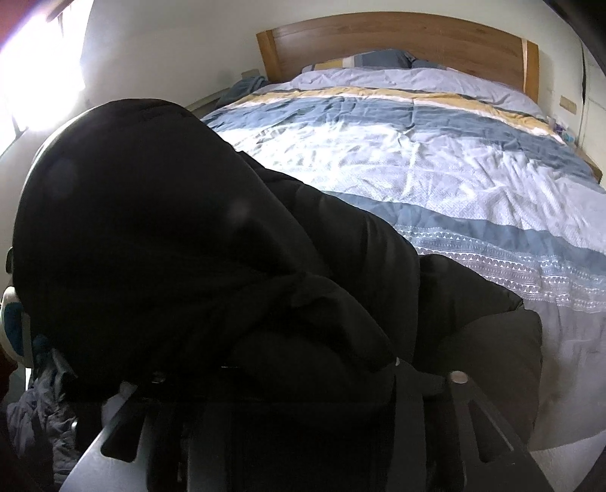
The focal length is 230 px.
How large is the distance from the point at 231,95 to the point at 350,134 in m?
1.390

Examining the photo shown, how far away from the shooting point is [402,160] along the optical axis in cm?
34.6

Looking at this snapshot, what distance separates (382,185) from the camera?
308 millimetres

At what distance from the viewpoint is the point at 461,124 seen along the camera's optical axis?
458 millimetres

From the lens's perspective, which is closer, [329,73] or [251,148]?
[251,148]

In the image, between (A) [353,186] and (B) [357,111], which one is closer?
(A) [353,186]

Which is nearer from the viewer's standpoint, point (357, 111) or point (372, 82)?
point (357, 111)

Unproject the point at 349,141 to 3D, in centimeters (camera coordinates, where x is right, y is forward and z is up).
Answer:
(8.8, 43.1, 23.8)

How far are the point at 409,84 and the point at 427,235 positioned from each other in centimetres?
102.1

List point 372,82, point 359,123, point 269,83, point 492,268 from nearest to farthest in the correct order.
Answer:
point 492,268
point 359,123
point 372,82
point 269,83

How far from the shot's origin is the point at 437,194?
274 mm

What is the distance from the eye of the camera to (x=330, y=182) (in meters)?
0.333

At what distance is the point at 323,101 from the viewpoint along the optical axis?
0.711 metres

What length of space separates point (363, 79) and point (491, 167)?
93.3 centimetres

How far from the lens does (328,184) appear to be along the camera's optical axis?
330mm

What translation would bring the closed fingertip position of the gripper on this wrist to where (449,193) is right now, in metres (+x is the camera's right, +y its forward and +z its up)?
(0.195, 0.141, 0.125)

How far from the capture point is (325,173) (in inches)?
14.06

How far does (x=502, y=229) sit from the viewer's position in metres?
0.210

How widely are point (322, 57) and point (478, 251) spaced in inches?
61.47

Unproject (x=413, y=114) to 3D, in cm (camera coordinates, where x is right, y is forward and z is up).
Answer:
(30.6, 52.9, 41.2)

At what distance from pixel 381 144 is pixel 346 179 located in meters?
0.152

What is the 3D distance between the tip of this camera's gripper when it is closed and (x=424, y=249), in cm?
16.1

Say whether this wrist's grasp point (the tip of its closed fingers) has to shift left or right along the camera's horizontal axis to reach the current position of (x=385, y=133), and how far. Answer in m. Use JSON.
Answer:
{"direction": "right", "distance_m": 0.171}

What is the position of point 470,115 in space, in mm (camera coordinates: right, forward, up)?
(538, 519, 469)

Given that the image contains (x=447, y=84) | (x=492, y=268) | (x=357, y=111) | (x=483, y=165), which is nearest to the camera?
(x=492, y=268)

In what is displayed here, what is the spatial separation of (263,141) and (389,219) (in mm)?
416
